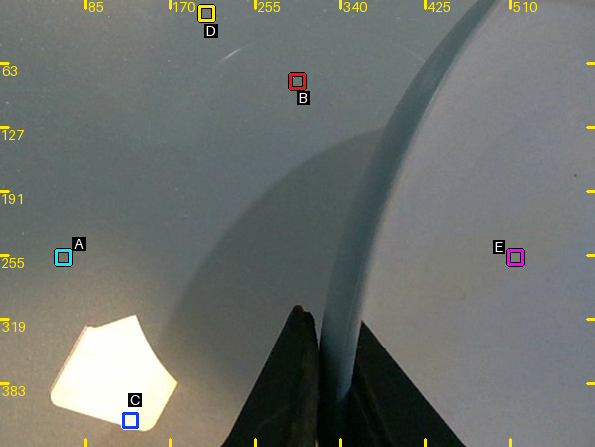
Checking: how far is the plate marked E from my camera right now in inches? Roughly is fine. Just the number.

6

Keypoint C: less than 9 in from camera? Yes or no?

Yes

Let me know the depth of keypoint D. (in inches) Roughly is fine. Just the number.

6

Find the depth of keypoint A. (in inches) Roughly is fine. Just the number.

5

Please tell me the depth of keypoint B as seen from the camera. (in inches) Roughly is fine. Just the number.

6

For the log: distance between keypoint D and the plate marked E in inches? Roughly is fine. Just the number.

4

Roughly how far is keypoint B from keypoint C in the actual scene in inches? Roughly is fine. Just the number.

4

